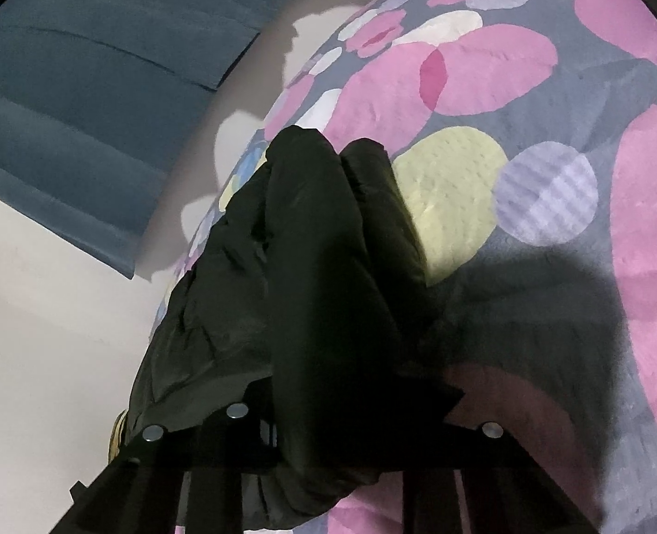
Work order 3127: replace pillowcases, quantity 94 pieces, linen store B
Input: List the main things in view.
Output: Dark fabric bundle, circle-patterned sheet, blue-grey fabric, pale wall, black gripper
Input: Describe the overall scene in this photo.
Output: A dark, puffy bundle of fabric lies on a grey sheet patterned with pink, yellow, lavender and white circles. A pale wall and a hanging piece of blue-grey fabric are visible at the upper left. Black gripper parts with round metal fasteners stretch across the bottom.
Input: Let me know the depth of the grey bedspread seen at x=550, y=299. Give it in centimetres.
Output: Roughly 7.8 cm from the viewpoint.
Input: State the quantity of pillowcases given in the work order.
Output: 94 pieces
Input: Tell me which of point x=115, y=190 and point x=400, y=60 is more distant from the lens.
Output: Point x=115, y=190 is more distant.
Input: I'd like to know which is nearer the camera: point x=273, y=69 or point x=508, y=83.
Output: The nearer one is point x=508, y=83.
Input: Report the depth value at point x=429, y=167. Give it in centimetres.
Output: 15.1 cm from the camera.
